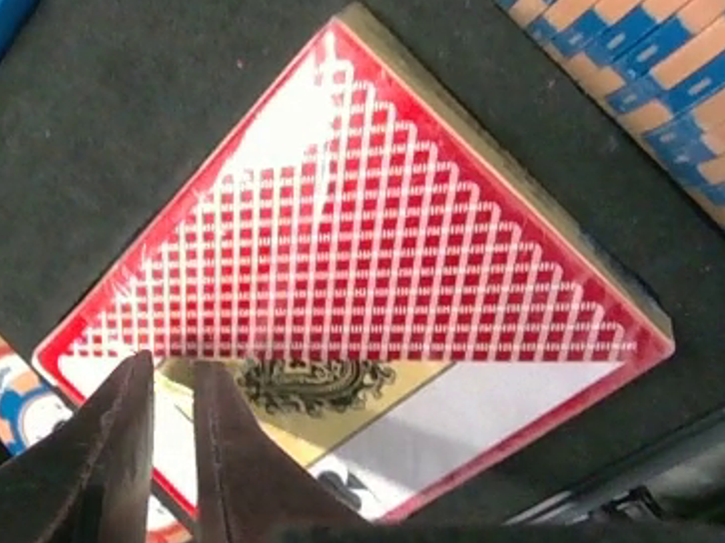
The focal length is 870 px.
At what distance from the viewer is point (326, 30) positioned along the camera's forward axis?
0.12 metres

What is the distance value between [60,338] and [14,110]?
4.3cm

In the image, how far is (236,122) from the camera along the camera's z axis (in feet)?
0.45

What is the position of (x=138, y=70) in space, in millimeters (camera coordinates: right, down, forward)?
(-37, -33, 139)

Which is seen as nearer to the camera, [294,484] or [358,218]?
[294,484]

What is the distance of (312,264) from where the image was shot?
0.14m

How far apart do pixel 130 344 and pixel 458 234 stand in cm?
6.2

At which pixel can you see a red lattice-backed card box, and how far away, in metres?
(362,242), 0.131 metres

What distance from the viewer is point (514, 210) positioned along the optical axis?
12.3 centimetres

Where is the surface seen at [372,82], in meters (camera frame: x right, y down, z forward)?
(0.001, -0.026, 0.121)

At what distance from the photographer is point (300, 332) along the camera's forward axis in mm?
140

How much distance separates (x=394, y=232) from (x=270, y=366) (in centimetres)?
3.3

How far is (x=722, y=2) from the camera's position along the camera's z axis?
0.10 m

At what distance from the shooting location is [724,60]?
10.3cm

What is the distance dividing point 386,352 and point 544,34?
52 mm

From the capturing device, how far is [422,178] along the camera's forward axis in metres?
0.12

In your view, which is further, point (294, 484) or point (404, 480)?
point (404, 480)

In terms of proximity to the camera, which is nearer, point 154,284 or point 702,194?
point 702,194
